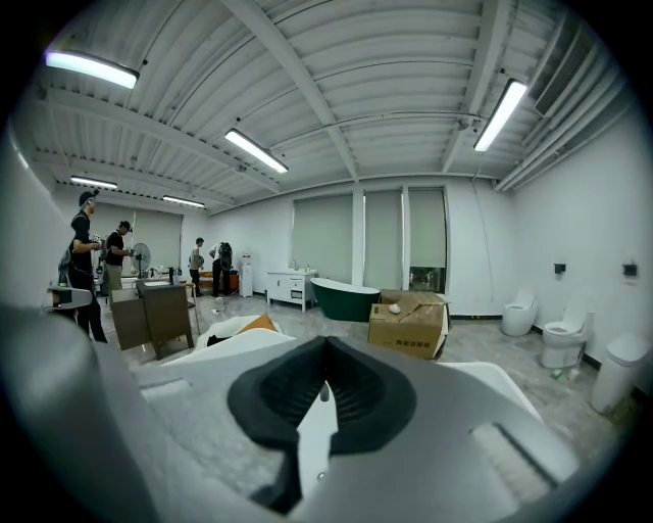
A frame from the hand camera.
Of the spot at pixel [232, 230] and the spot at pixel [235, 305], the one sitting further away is the spot at pixel [232, 230].
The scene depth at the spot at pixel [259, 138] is 1.92 meters.
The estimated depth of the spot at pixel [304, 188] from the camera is 3.41 meters.
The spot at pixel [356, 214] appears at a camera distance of 3.17 meters.
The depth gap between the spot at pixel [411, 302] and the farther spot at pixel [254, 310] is 1.42 meters.
